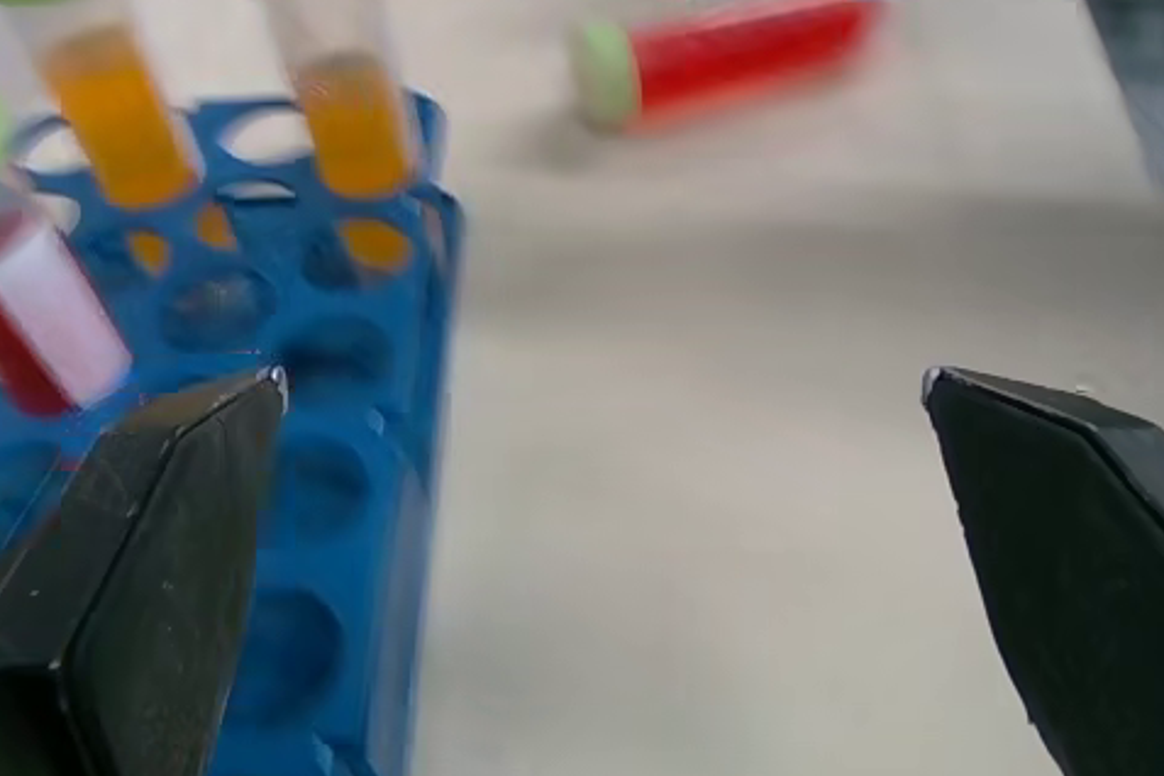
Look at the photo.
Question: Judging by the image, how wide do you think the red-liquid test tube at (x=652, y=74) is? Use a full sentence.
Answer: Width-wise, the red-liquid test tube at (x=652, y=74) comes in at 3cm.

Question: camera to the red-liquid test tube at (x=652, y=74) distance pls
Use a full sentence.
Answer: The red-liquid test tube at (x=652, y=74) sits 32cm from the camera.

Question: Estimate the physical length of the red-liquid test tube at (x=652, y=74) from the picture. Use a full sentence.
Answer: The object referred to as the red-liquid test tube at (x=652, y=74) is roughly 11cm long.

Question: How far apart, point to point, are the white label at (x=32, y=279) and the red-liquid test tube at (x=652, y=74)? Use a full sentence.
Answer: The straight-line distance between the white label at (x=32, y=279) and the red-liquid test tube at (x=652, y=74) is 20cm.

